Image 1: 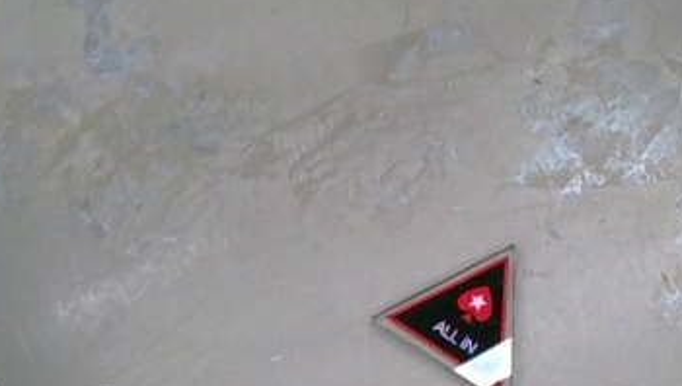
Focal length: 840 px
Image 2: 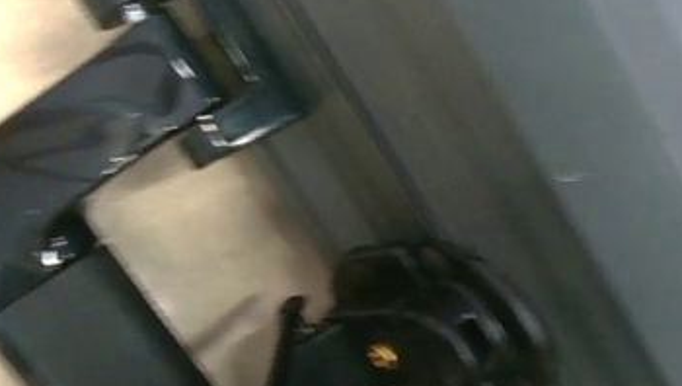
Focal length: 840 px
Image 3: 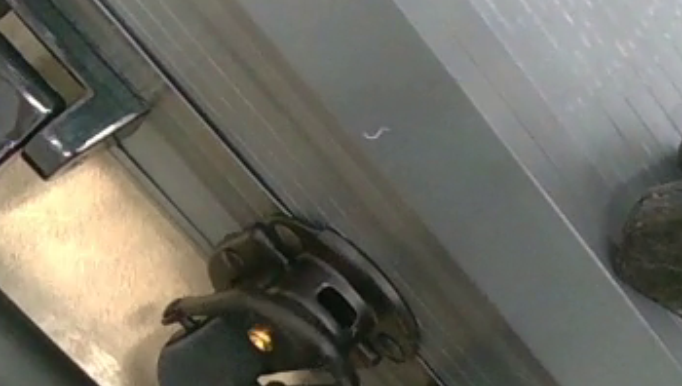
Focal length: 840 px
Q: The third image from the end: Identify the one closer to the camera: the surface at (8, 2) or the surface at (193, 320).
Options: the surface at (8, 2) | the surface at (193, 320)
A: the surface at (193, 320)
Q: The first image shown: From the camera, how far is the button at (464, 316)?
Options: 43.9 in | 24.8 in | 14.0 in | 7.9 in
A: 14.0 in
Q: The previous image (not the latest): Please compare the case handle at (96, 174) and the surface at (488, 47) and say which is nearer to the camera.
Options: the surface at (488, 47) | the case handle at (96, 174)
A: the surface at (488, 47)
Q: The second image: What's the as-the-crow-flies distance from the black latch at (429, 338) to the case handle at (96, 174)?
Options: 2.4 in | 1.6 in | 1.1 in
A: 2.4 in
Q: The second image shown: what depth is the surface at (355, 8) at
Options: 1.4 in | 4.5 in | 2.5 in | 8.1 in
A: 4.5 in
